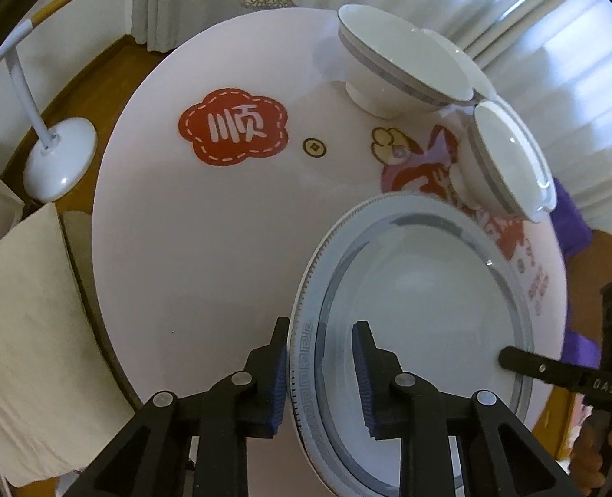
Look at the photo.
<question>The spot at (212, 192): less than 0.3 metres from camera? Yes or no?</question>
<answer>yes</answer>
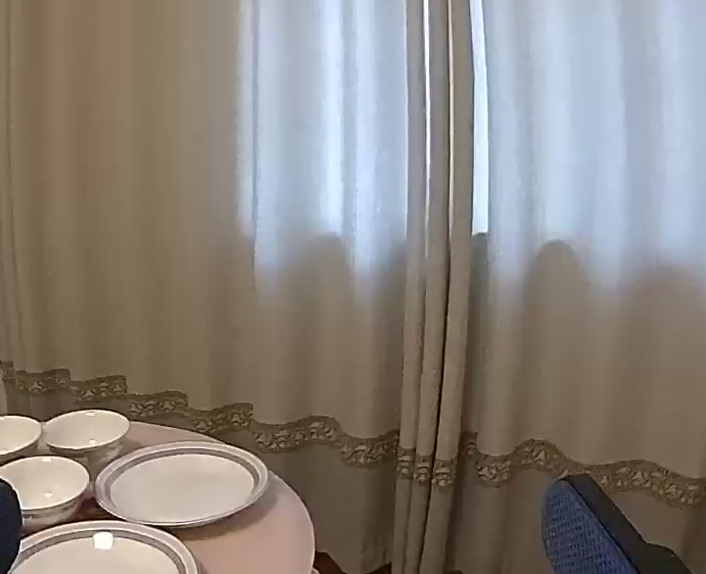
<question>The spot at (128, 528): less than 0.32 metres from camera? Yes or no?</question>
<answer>no</answer>
